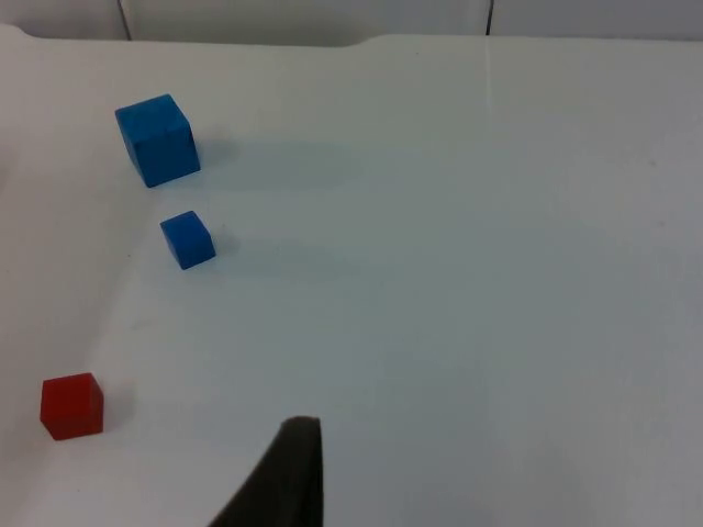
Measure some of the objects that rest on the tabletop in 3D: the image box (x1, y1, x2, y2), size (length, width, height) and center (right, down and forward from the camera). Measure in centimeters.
- red cube: [41, 373, 103, 440], [3.2, 2.9, 2.9], [-17.3, 9.2, 42.2] cm
- blue cube: [160, 211, 215, 270], [3.1, 3.0, 2.8], [-12.7, -1.7, 52.0] cm

